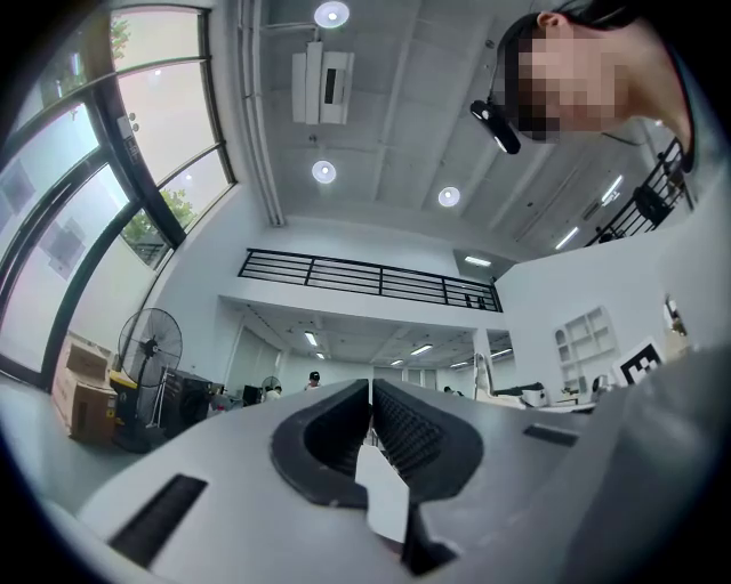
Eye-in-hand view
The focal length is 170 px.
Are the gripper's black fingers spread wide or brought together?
Almost fully together
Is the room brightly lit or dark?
Brightly lit
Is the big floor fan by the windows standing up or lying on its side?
The fan is standing upright.
What's the camera depth reading for point (311, 305)?
2.97 m
